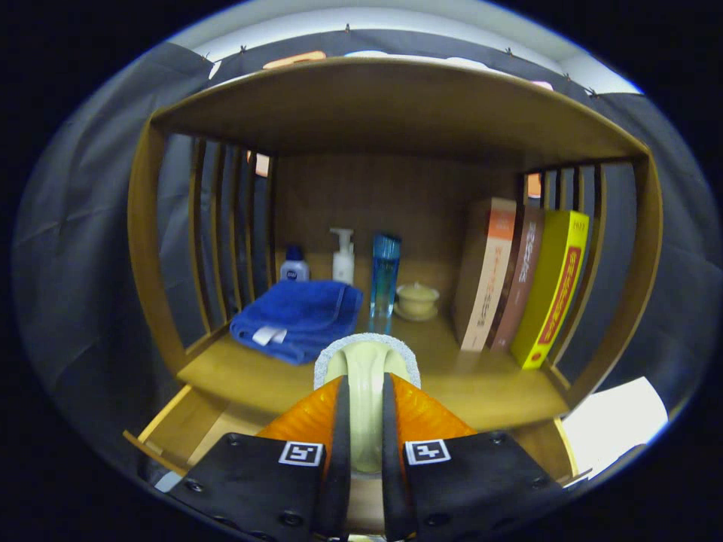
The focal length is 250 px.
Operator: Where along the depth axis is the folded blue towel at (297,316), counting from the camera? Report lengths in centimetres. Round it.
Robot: ~35 centimetres
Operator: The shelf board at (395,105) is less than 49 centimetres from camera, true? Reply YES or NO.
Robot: YES
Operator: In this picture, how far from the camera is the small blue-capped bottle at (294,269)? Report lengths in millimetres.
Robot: ~515 millimetres
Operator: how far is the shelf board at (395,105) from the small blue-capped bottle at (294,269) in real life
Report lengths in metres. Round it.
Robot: ~0.41 metres
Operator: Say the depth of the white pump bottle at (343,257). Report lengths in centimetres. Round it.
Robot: ~50 centimetres
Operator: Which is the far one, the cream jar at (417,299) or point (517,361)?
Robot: The cream jar at (417,299)
